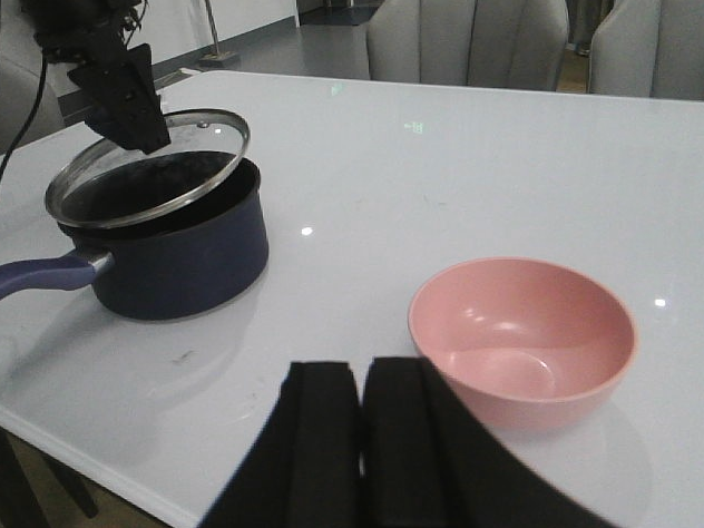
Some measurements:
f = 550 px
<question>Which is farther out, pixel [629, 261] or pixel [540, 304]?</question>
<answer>Pixel [629, 261] is the farther one.</answer>
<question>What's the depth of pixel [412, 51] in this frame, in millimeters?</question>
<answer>It's roughly 1394 mm from the lens.</answer>
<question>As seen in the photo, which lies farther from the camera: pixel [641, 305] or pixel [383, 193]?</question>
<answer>It's pixel [383, 193].</answer>
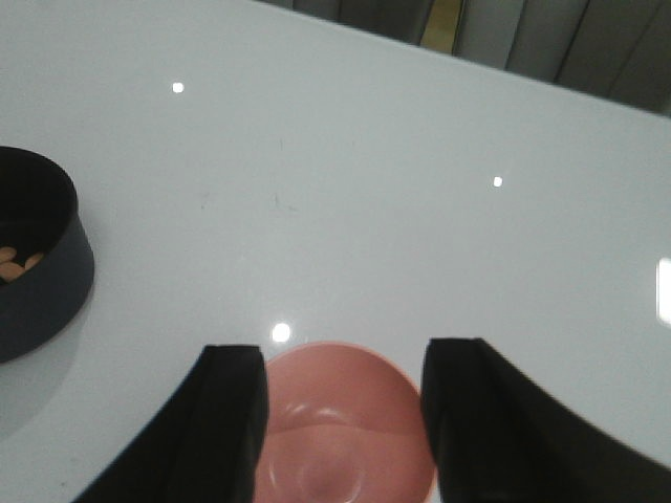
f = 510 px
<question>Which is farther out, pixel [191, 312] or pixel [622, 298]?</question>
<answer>Pixel [622, 298] is the farther one.</answer>
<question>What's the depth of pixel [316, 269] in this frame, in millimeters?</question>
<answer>It's roughly 506 mm from the lens.</answer>
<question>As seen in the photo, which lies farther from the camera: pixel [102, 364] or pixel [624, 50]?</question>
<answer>It's pixel [624, 50].</answer>
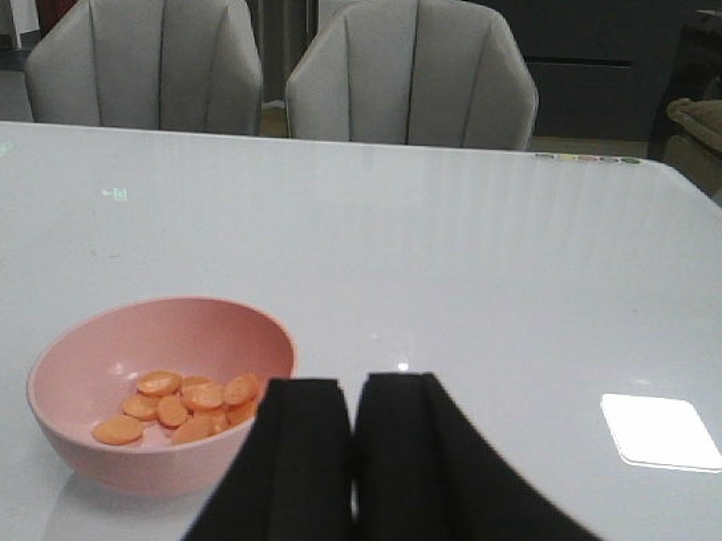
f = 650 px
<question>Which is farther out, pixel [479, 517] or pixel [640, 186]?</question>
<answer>Pixel [640, 186] is the farther one.</answer>
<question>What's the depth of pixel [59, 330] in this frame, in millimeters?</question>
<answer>It's roughly 463 mm from the lens.</answer>
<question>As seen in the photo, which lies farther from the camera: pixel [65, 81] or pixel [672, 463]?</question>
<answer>It's pixel [65, 81].</answer>
